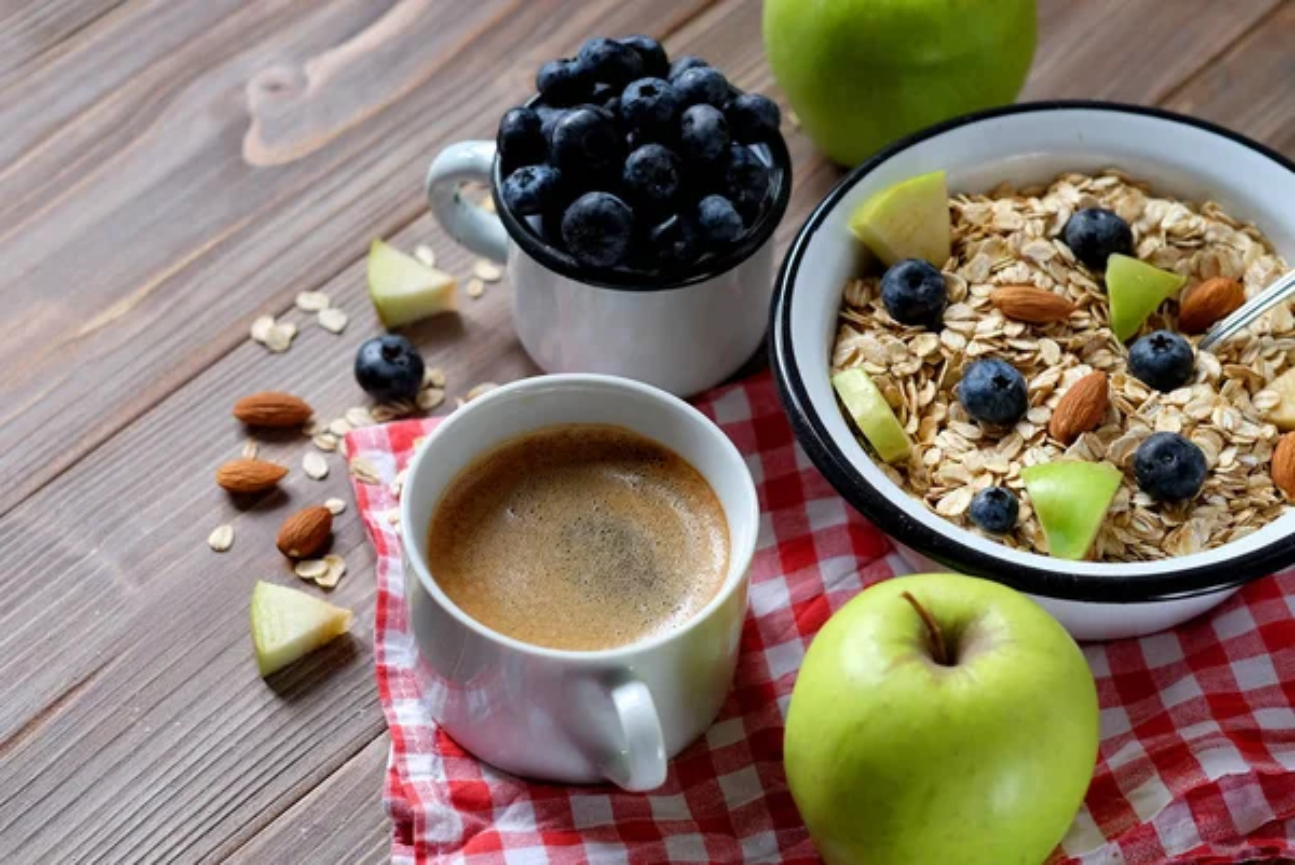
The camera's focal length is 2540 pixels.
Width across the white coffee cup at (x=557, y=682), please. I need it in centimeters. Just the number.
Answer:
7.8
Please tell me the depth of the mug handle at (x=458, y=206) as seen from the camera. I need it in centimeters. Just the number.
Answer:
70.1
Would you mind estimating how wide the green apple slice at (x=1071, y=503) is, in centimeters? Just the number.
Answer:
2.4
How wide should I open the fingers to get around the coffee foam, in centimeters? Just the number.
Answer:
7.3
